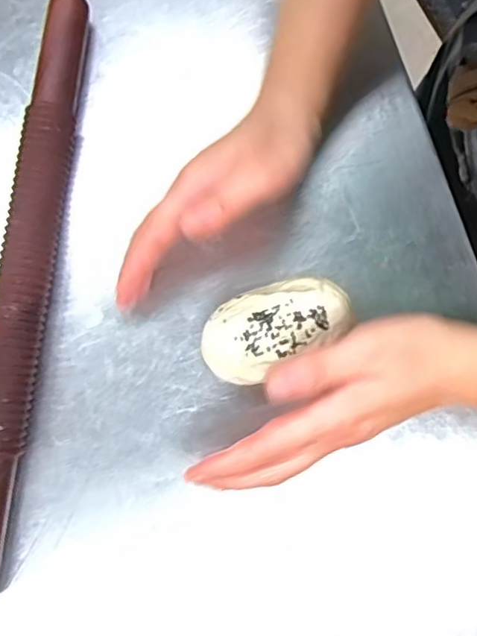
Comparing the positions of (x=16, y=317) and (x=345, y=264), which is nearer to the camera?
(x=16, y=317)

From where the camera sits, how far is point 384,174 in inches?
16.19

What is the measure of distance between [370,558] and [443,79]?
36.0cm

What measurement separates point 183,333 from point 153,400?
0.157 ft

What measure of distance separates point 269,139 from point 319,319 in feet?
0.357

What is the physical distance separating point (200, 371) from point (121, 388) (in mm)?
53

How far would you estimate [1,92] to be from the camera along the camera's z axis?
0.419 meters

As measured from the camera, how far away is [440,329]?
29.9 cm

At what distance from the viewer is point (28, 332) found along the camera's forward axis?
0.365 m

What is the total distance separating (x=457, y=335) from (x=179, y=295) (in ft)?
0.598

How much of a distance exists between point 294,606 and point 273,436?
0.498 feet

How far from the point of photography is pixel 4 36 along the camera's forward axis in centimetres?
42.3

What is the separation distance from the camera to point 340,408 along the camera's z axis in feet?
0.967

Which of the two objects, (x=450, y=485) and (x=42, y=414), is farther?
(x=450, y=485)

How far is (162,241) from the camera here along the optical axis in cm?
34.3

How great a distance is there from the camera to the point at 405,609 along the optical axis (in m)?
0.388

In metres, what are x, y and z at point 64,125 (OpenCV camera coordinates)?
(-0.116, -0.128, 0.385)

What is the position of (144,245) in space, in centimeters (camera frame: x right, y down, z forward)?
(-5.6, -4.3, 34.6)

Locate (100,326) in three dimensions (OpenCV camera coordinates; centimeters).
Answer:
(-9.2, 0.5, 39.5)

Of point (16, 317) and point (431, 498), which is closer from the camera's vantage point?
point (16, 317)

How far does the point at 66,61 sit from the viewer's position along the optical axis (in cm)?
39.0
